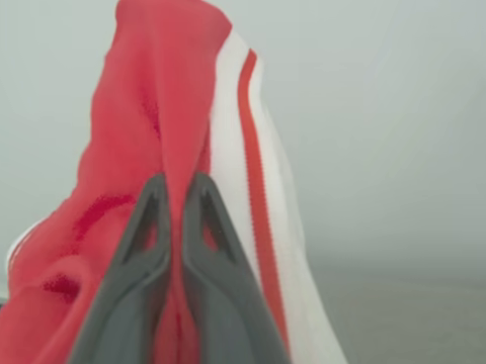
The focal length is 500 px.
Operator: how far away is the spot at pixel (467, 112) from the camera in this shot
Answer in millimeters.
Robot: 523 mm
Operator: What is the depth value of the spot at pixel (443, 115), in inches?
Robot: 20.8 in
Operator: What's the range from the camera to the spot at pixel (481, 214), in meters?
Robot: 0.589 m
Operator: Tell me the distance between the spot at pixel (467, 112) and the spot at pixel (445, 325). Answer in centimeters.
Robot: 22.0 cm
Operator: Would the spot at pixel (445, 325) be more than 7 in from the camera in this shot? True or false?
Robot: true
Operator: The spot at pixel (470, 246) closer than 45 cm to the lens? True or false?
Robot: false
